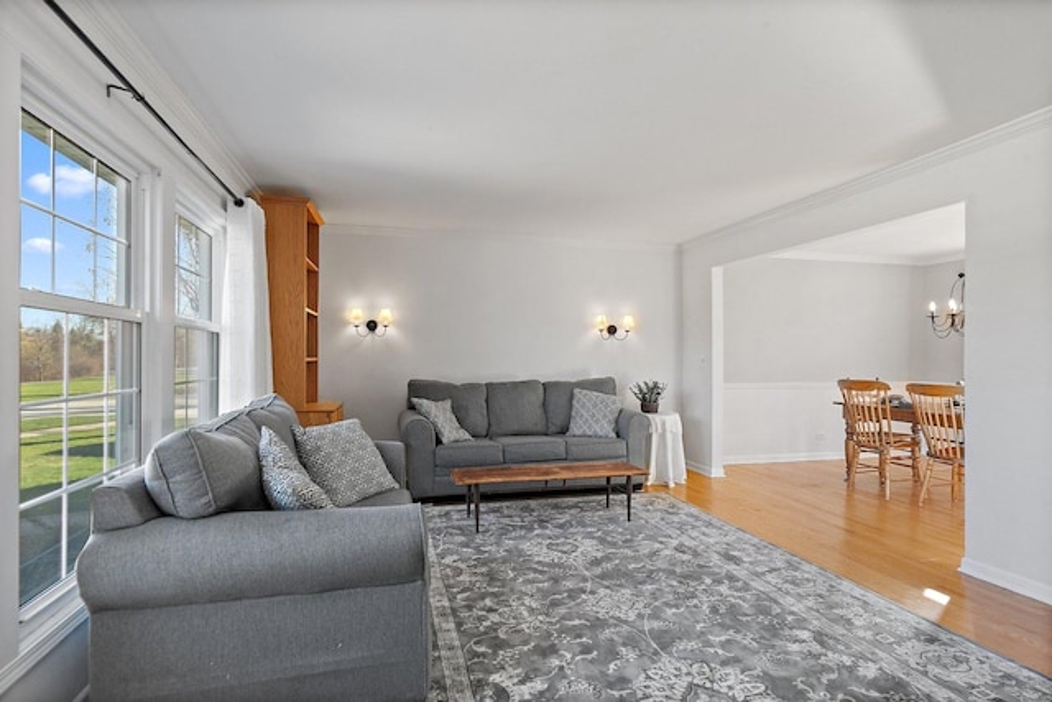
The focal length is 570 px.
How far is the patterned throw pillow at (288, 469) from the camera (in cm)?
215.0
